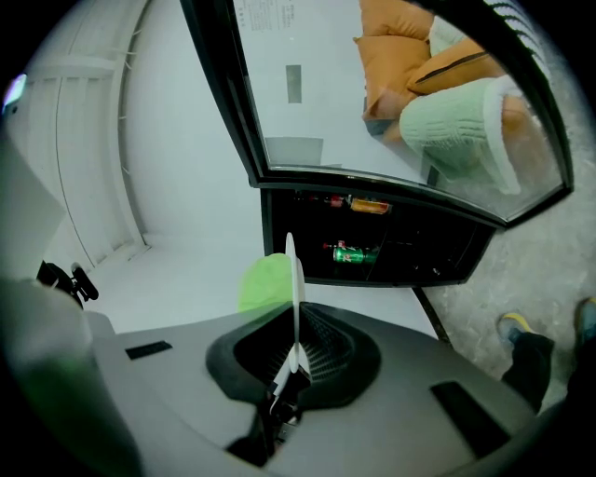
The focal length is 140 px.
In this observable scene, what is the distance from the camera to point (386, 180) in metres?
0.286

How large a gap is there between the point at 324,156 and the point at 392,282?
0.499 m

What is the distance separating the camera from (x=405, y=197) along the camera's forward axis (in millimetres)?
281

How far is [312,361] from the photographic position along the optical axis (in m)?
0.088

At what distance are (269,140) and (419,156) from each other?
12.76 inches

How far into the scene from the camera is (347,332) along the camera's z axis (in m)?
0.065

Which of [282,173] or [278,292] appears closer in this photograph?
[278,292]

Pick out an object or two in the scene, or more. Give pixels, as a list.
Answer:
- plate [295,270]
- fridge [400,265]
- cabbage [264,281]

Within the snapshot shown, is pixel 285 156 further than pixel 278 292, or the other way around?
pixel 285 156

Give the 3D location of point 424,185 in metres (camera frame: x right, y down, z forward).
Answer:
(0.317, -0.129, 0.274)

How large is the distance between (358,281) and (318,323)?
467 mm

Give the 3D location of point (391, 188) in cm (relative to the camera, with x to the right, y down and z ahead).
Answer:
(22.1, -11.5, 29.0)

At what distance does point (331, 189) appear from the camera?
30.8cm

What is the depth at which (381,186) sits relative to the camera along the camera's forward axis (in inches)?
11.56

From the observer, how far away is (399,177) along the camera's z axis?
277 mm

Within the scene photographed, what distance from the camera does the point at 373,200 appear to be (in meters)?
0.375

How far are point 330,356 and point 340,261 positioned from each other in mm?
502
